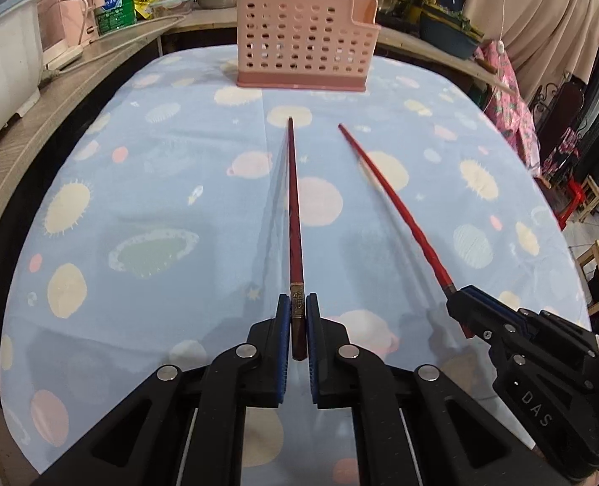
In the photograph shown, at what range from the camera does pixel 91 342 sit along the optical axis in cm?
12.4

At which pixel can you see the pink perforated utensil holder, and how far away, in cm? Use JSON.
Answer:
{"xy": [303, 41], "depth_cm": 24.4}

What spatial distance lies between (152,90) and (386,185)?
0.340 meters

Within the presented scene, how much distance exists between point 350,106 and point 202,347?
301 mm

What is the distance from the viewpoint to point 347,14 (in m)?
0.212

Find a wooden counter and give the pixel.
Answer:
(11, 138)

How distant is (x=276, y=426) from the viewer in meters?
0.120

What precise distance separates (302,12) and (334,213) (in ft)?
0.796

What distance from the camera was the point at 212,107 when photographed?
0.261 metres

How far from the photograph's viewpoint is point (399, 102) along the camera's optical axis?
314mm

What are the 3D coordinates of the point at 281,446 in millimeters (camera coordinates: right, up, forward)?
(-10, -117, 114)

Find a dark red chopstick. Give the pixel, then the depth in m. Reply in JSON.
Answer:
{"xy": [294, 209], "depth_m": 0.175}

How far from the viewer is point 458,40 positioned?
496 mm

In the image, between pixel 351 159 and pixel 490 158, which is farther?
pixel 490 158

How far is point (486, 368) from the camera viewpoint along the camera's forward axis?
142mm

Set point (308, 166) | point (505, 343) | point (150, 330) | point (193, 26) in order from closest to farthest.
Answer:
point (505, 343) → point (150, 330) → point (308, 166) → point (193, 26)

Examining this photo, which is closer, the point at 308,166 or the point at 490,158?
the point at 308,166

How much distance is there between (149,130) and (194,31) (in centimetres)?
45.4

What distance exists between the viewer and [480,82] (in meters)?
0.626

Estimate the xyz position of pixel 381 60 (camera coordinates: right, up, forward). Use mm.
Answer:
(172, 377, 420)
